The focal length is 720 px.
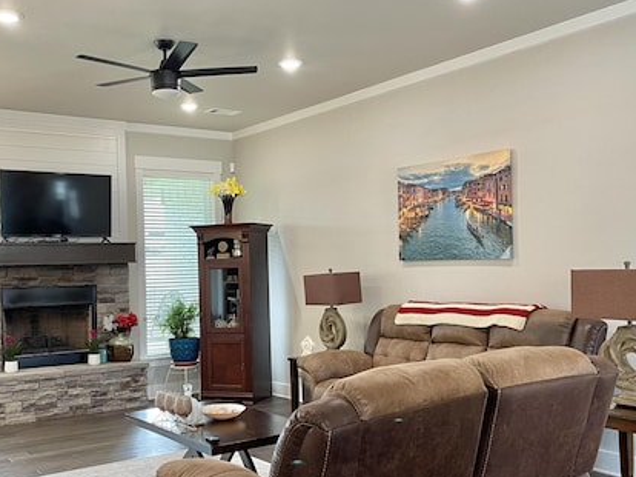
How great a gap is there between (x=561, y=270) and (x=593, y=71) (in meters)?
1.29

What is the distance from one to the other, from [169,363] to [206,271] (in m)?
1.16

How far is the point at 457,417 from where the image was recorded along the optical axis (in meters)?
2.23

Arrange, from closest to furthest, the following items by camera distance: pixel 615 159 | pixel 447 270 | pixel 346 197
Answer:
pixel 615 159 < pixel 447 270 < pixel 346 197

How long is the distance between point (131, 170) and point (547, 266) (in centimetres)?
453

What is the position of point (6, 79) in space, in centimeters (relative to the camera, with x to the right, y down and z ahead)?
(-248, -127, 573)

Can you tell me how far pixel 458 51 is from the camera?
540 cm

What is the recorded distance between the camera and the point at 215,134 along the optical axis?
8.19 m

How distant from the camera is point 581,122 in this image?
4.78 m

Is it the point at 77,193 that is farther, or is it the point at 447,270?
the point at 77,193

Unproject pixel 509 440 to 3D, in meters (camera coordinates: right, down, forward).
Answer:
(0.64, 0.68, 2.43)

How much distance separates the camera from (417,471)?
219 centimetres

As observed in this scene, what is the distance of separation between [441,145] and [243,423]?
281 centimetres

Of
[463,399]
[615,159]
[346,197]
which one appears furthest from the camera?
[346,197]

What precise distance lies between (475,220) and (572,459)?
2.87 m

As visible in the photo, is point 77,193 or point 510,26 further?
point 77,193

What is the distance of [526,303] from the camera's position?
16.6 feet

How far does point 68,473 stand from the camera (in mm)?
4697

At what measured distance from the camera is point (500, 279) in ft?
17.3

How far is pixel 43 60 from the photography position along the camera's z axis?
17.2 ft

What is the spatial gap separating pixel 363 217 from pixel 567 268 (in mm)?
2119

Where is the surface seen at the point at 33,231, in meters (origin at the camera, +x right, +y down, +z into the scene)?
(-2.72, -0.07, 6.82)

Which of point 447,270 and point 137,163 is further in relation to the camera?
point 137,163
